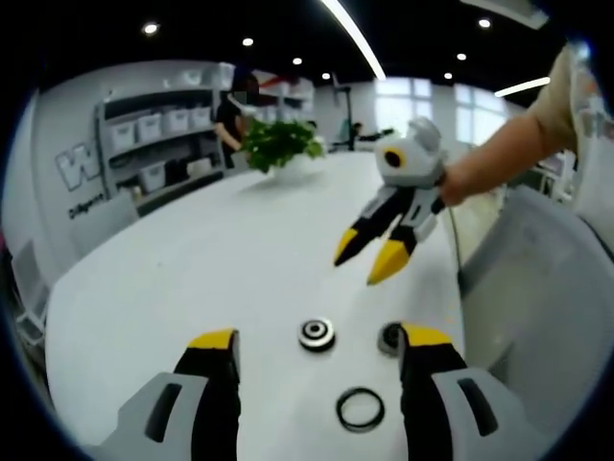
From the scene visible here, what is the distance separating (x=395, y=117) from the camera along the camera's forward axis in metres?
4.043

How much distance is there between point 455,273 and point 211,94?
2.882 metres

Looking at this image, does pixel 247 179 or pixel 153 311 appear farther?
pixel 247 179

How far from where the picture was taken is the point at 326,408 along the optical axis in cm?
14.5

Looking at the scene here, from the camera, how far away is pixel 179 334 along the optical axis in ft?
0.729

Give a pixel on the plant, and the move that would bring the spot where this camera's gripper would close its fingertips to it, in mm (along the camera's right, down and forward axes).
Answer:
[278, 144], offset (-145, -418, 625)

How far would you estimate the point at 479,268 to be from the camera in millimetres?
252

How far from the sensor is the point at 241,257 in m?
0.390

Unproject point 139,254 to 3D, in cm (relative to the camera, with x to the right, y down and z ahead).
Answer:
(-51.0, 5.5, 43.1)

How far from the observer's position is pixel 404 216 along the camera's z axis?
0.206m

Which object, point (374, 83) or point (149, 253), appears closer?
point (149, 253)

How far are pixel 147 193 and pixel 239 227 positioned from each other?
1995mm

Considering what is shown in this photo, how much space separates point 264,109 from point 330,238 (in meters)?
3.324

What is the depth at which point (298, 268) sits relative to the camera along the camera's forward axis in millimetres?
348

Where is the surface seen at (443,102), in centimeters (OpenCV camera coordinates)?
(306.8, -317.6, 335.6)

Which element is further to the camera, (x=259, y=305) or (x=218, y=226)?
(x=218, y=226)

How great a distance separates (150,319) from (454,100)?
574.9 centimetres

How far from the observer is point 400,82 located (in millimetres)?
3582
